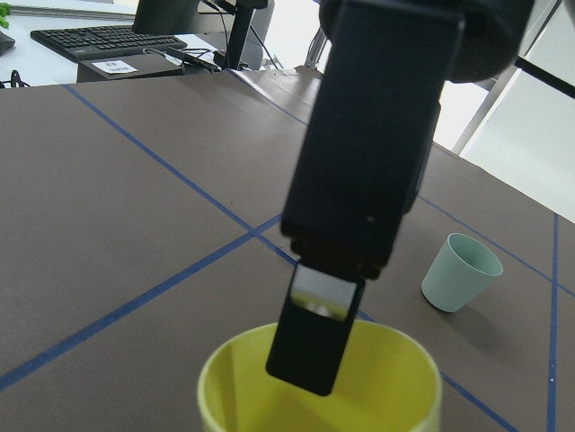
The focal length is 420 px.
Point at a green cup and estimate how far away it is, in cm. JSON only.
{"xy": [465, 267], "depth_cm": 50.0}
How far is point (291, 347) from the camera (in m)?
0.12
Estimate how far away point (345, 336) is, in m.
0.12
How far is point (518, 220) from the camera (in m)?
0.93
